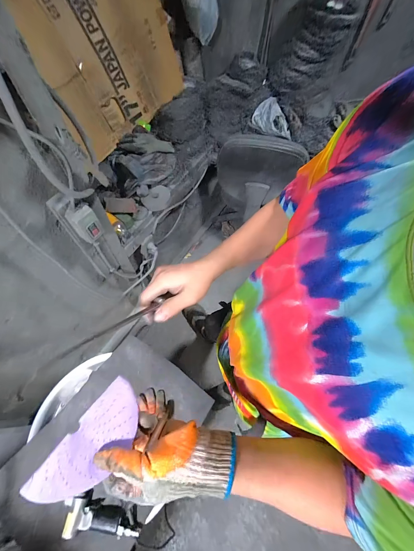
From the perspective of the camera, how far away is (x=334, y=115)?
3.186 feet

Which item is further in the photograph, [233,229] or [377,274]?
[233,229]

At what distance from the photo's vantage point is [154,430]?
33.3 centimetres

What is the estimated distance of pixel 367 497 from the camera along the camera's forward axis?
0.26 m

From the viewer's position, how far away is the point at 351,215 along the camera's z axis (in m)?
0.22

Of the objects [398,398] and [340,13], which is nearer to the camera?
[398,398]

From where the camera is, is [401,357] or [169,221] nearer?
[401,357]

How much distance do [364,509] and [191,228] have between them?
4.248 ft

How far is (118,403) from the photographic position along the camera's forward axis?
0.29 metres

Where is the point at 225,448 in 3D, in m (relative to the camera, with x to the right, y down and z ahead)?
(0.024, 0.222, 0.299)

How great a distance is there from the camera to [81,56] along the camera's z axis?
2.411 ft

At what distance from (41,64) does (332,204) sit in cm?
104.5

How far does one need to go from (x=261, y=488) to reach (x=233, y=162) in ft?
3.17

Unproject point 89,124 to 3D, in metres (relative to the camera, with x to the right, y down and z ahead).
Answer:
(-0.415, -0.537, 0.827)

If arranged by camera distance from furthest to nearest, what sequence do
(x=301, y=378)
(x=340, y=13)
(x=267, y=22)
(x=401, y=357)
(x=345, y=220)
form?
(x=267, y=22)
(x=340, y=13)
(x=301, y=378)
(x=345, y=220)
(x=401, y=357)

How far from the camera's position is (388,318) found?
0.18 m

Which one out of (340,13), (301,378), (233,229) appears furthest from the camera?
(233,229)

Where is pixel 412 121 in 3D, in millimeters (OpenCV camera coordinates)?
(174, -130, 198)

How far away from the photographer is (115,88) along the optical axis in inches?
32.68

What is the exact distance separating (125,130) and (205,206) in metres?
0.60

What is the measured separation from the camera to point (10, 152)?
1.613ft

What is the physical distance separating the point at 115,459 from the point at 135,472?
2.9cm

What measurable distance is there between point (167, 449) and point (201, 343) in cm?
97.1
